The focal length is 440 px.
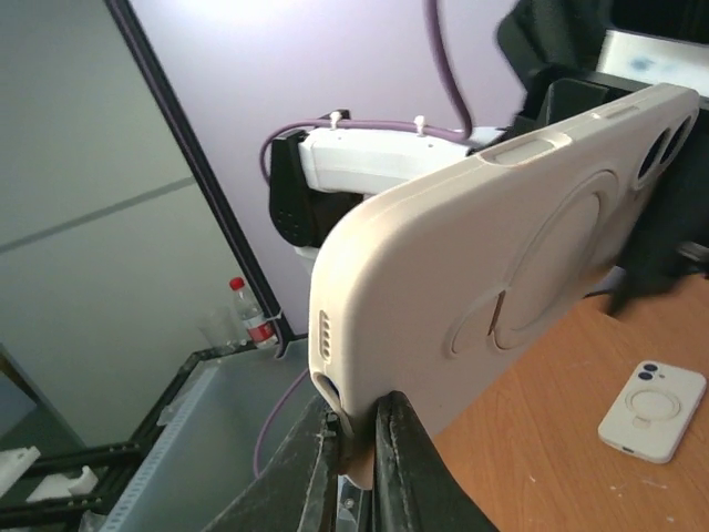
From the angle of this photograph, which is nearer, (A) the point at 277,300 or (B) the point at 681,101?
(B) the point at 681,101

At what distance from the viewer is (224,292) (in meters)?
1.087

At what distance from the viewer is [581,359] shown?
2.122 ft

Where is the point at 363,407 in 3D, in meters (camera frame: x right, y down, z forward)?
(0.002, 0.028, 0.086)

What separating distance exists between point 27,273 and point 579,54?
1387 millimetres

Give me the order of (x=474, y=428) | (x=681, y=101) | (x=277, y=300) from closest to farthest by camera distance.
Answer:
(x=681, y=101), (x=474, y=428), (x=277, y=300)

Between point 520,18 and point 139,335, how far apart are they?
123.3 centimetres

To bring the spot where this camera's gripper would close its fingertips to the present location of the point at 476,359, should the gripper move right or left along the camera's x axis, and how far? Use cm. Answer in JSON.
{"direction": "right", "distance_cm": 3.3}

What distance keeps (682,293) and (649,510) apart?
15.60 inches

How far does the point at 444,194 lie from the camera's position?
8.3 cm

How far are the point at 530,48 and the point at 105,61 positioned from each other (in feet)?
3.084

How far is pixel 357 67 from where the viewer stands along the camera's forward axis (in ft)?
2.344

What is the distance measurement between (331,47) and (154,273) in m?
0.729

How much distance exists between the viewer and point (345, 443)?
0.086 m

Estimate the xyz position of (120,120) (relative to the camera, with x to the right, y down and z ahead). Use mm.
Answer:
(-514, -316, 944)

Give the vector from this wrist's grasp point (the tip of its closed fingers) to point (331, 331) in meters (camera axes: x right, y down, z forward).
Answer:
(-0.005, -0.021, -0.018)

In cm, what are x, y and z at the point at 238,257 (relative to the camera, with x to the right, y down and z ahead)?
(-23.8, -1.3, 89.5)

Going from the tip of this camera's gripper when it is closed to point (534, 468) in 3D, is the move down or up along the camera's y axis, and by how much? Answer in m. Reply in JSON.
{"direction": "down", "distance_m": 0.216}

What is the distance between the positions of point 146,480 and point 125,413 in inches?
28.76

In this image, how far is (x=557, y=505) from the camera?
1.557 ft

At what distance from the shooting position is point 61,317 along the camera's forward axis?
1.223 meters

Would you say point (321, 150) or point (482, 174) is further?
point (321, 150)

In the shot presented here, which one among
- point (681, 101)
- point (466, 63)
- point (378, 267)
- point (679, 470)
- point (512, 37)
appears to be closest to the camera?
point (378, 267)

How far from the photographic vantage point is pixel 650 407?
525 millimetres

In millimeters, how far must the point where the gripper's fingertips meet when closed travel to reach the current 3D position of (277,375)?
833

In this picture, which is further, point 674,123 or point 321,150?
point 321,150

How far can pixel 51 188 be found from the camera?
3.420 feet
